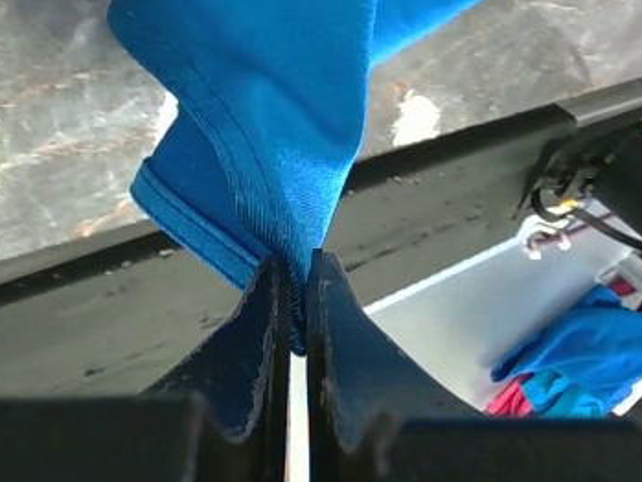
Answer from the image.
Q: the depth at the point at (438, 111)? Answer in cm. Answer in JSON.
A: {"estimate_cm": 35.1}
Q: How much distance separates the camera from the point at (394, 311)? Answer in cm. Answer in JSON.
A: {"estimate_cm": 50.7}
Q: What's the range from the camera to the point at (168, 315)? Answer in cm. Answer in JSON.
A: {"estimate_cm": 32.8}
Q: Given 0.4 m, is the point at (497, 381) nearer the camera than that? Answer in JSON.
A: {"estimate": false}
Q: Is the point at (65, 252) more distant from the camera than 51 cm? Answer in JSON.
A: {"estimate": false}
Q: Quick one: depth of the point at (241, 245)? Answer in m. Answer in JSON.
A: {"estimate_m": 0.153}
